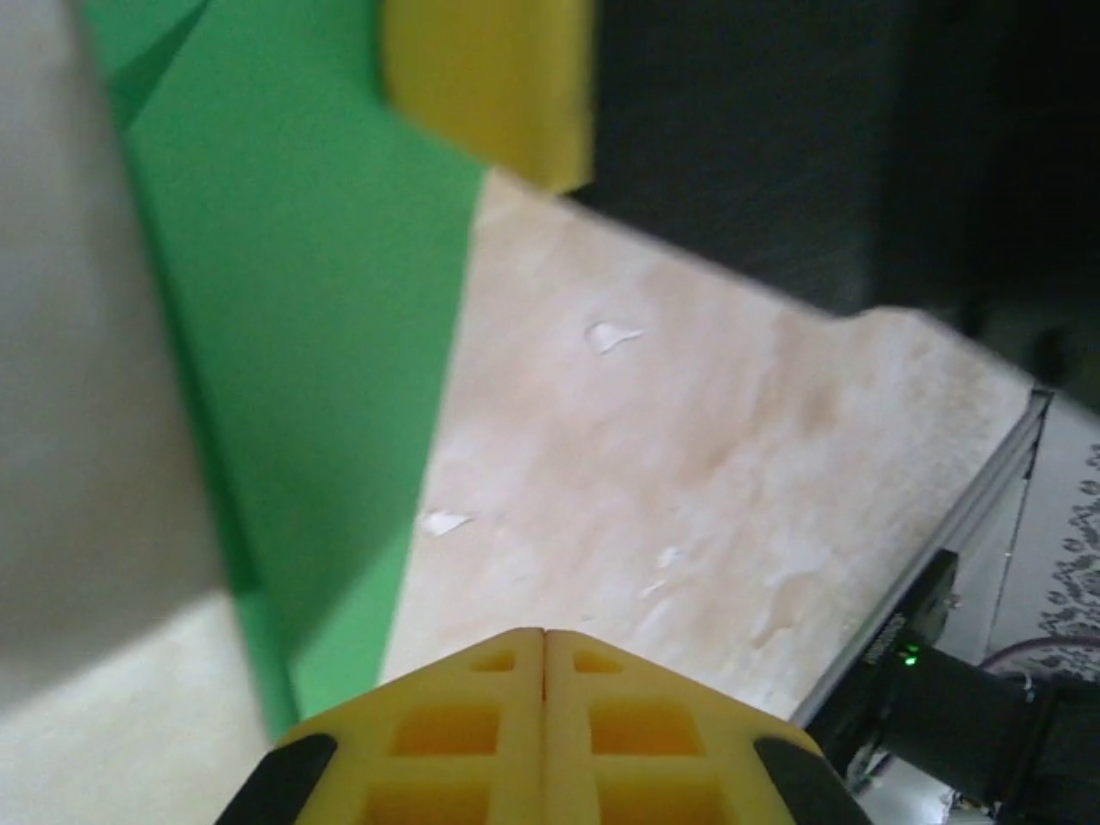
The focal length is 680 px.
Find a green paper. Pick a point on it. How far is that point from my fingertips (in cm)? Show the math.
Where the fingertips would meet: at (544, 664), depth ~ 9.4 cm
Green paper: at (306, 219), depth ~ 9.3 cm
Ahead = object depth - fingertip depth = 9.3 - 9.4 = -0.1 cm
Right of the fingertips ~ -3.3 cm
Down from the fingertips ~ -6.2 cm
Straight-line distance = sqrt(ahead**2 + right**2 + down**2) = sqrt((-0.1)**2 + (-3.3)**2 + (-6.2)**2) = 7.0 cm
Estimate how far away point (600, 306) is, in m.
0.141
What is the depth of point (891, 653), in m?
0.359
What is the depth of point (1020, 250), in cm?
7.3
